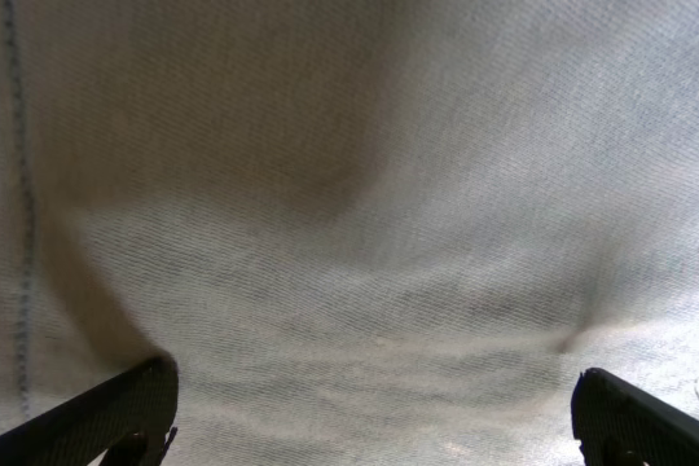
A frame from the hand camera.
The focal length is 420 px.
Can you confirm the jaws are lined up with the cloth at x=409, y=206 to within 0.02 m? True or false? False.
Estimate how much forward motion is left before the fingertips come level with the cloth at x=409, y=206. About 5 mm.
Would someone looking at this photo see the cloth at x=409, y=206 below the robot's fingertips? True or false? False.
